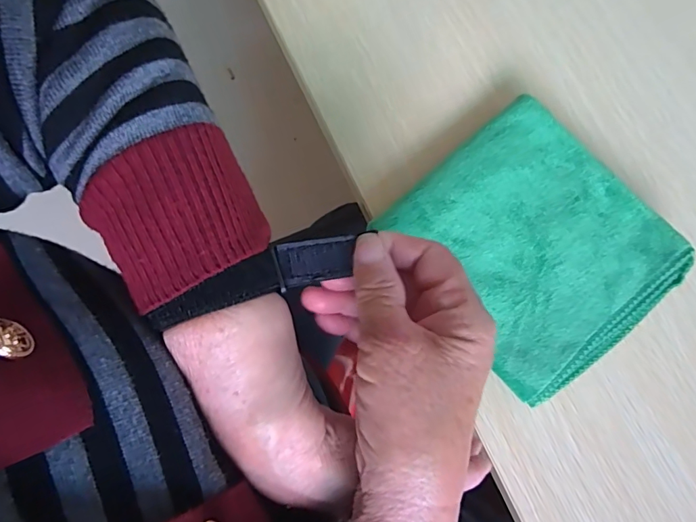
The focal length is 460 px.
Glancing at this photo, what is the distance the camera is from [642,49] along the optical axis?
39.7 cm

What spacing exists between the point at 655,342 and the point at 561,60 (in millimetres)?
237

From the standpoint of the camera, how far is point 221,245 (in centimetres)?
18.8

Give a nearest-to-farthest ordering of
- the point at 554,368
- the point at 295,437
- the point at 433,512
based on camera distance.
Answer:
the point at 433,512, the point at 295,437, the point at 554,368

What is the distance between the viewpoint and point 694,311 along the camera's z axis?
1.093 feet

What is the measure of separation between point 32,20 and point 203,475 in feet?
0.60

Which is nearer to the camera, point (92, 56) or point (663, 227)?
point (92, 56)

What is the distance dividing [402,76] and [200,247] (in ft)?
0.89

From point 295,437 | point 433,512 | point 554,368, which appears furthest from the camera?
point 554,368

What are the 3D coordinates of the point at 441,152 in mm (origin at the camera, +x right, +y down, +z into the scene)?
(74, -86, 362)

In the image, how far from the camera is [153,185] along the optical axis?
0.18 m

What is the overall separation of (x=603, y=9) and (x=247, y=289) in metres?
0.42

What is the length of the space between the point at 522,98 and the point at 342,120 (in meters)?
0.14

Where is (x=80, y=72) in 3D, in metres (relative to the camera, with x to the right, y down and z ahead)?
(-0.100, -0.070, 0.169)

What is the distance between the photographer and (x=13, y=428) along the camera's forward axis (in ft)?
0.49

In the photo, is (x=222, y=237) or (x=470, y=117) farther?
(x=470, y=117)

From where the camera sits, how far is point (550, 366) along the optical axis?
11.76 inches

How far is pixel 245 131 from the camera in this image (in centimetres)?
136.2

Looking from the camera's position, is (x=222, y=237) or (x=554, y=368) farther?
(x=554, y=368)

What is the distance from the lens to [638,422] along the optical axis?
31.7 centimetres

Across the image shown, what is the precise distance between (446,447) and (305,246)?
0.11 metres

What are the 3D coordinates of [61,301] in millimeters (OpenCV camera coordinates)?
(-115, 16, 182)

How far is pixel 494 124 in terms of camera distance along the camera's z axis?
0.34 meters
